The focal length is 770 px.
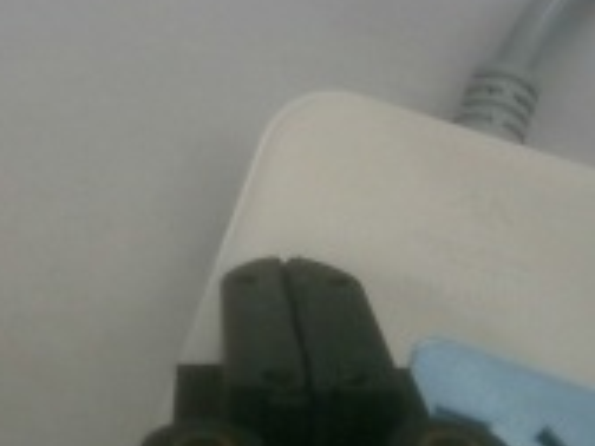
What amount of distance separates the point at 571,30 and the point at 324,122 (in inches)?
2.69

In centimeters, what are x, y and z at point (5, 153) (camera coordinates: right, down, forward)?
(-5.7, -1.4, 14.7)

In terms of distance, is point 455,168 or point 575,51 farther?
point 575,51

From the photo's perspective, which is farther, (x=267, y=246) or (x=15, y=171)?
(x=15, y=171)

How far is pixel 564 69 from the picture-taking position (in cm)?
16.0

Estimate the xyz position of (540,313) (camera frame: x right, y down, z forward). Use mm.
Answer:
(35, 13, 116)

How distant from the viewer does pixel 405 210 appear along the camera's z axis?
0.119 meters

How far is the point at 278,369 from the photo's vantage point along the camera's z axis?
0.254 ft

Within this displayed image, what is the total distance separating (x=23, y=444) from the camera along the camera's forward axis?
13.2 centimetres

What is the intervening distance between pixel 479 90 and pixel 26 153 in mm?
85

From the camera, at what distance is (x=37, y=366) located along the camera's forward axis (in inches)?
5.36

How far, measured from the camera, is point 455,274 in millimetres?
117

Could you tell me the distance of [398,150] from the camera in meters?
0.122

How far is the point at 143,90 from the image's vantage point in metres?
0.152

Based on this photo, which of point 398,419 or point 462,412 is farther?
point 462,412

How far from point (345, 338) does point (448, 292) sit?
38 millimetres

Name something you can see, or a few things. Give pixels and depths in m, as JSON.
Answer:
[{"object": "power strip", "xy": [529, 228], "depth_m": 0.120}]
